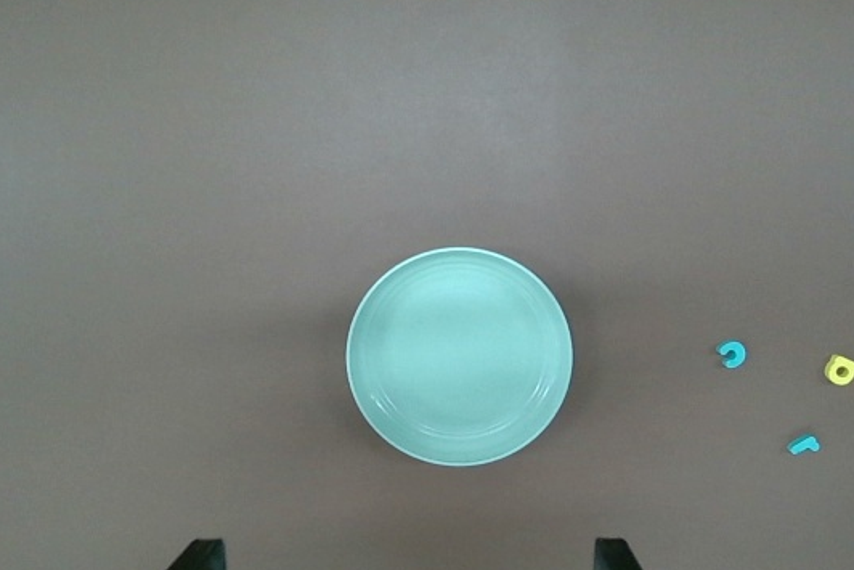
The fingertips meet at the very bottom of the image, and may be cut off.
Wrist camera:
Is the green plate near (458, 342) to your left, gripper-wise?
Nope.
